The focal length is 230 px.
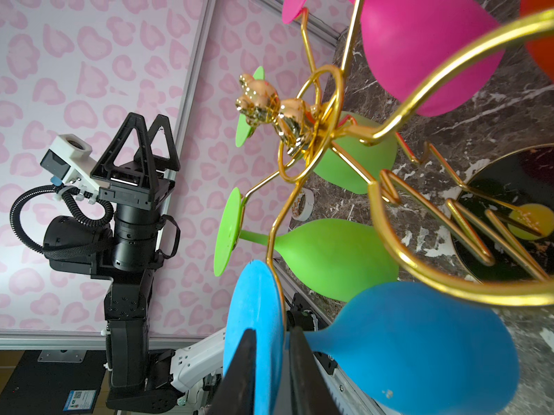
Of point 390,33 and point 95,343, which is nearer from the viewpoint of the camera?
point 390,33

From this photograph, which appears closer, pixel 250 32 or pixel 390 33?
pixel 390 33

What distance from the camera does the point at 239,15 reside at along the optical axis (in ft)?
2.24

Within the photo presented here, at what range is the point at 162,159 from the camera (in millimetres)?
356

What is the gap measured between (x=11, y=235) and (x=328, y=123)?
841mm

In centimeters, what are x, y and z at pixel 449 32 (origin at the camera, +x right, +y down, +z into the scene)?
(12.8, -12.2, 17.6)

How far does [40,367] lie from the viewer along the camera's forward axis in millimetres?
675

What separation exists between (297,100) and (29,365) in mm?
1046

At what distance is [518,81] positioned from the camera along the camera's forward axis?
11.66 inches

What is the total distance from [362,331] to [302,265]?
9.3cm

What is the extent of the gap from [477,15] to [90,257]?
466mm

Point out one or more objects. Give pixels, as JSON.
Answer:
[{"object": "wine glass rack", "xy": [462, 295]}]

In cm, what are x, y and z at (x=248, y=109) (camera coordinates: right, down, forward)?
(-1.5, -4.8, 12.3)

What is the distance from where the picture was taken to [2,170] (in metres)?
0.55

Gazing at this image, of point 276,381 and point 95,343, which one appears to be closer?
point 276,381

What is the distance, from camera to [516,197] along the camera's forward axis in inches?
10.24

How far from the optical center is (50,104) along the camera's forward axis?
0.56 meters

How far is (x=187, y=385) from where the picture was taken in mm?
467
